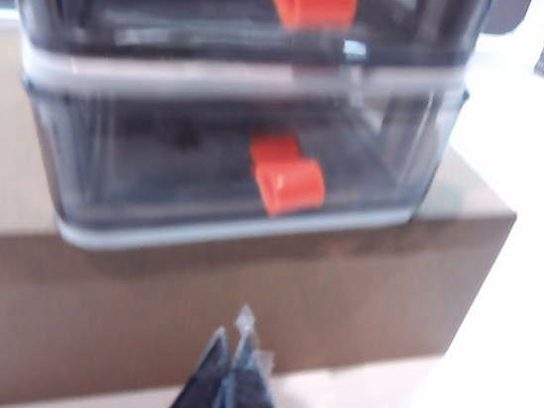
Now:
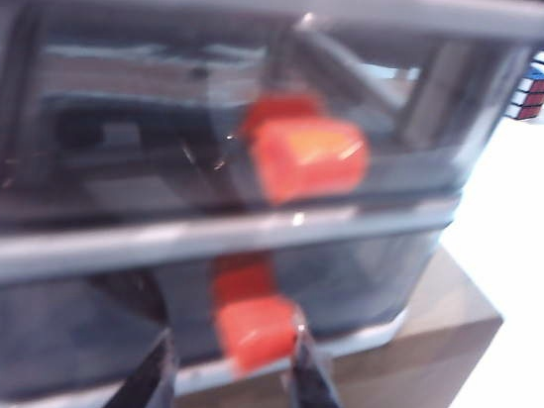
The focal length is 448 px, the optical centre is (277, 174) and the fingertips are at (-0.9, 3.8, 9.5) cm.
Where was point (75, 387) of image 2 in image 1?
[140, 224]
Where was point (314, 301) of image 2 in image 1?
[339, 169]
